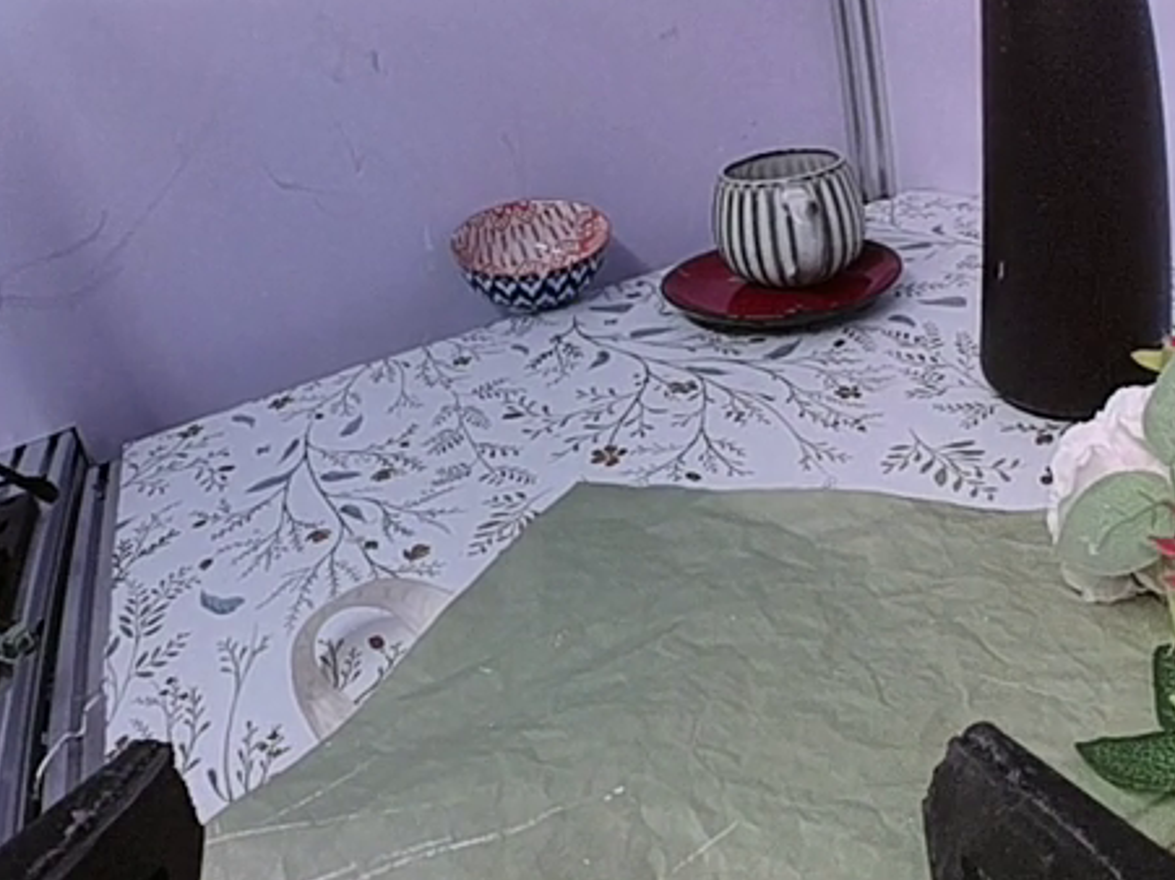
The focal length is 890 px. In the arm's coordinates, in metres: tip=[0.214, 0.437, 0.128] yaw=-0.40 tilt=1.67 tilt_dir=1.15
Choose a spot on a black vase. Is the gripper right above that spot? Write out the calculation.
Black vase: at (1077, 230)
Spot straight below the gripper: below the image
Gap right in the image: about 0.218 m
Gap up in the image: about 0.247 m
Image right, in the arm's axes = (cos(yaw), sin(yaw)) = (cos(-0.40), sin(-0.40)) = (0.921, -0.389)
Image up, in the arm's axes = (-sin(yaw), cos(yaw)) = (0.389, 0.921)
Move = gap right * image right + gap up * image up = 0.218 * (0.921, -0.389) + 0.247 * (0.389, 0.921) = (0.297, 0.143) m
Target = tip + move = (0.214, 0.437) + (0.297, 0.143) = (0.511, 0.580) m
Length of the move = sqrt(0.297^2 + 0.143^2) = 0.330 m
Lined up (within 0.02 m)? 0.330 >= 0.02, so no
